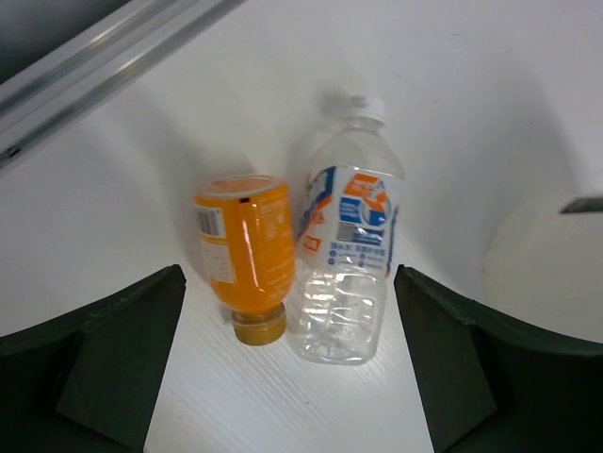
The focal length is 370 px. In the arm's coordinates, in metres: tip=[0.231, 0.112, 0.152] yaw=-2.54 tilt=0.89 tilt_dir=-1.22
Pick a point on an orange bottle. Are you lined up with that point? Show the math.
Orange bottle: at (243, 214)
Going straight down, the gripper lands at: (253, 254)
Offset right in the picture ≈ -0.007 m
Offset up in the picture ≈ 0.025 m
Picture right, in the arm's axes = (cos(yaw), sin(yaw)) = (cos(-2.54), sin(-2.54)) = (-0.824, -0.566)
Picture up, in the arm's axes = (-sin(yaw), cos(yaw)) = (0.566, -0.824)
Move = offset right * picture right + offset up * picture up = -0.007 * (-0.824, -0.566) + 0.025 * (0.566, -0.824) = (0.020, -0.017) m
Target = tip + move = (0.231, 0.112) + (0.020, -0.017) = (0.251, 0.095) m
Distance to move = sqrt(0.020^2 + (-0.017)^2) = 0.026 m
Lined up (within 0.02 m)? 0.026 >= 0.02, so no
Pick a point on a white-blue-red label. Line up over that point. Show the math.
White-blue-red label: at (350, 207)
Going straight down, the gripper lands at: (253, 254)
Offset right in the picture ≈ 0.065 m
Offset up in the picture ≈ 0.029 m
Picture right, in the arm's axes = (cos(yaw), sin(yaw)) = (cos(-2.54), sin(-2.54)) = (-0.824, -0.566)
Picture up, in the arm's axes = (-sin(yaw), cos(yaw)) = (0.566, -0.824)
Move = offset right * picture right + offset up * picture up = 0.065 * (-0.824, -0.566) + 0.029 * (0.566, -0.824) = (-0.037, -0.061) m
Target = tip + move = (0.231, 0.112) + (-0.037, -0.061) = (0.194, 0.051) m
Distance to move = sqrt((-0.037)^2 + (-0.061)^2) = 0.071 m
Lined up already (within 0.02 m)? 0.071 >= 0.02, so no
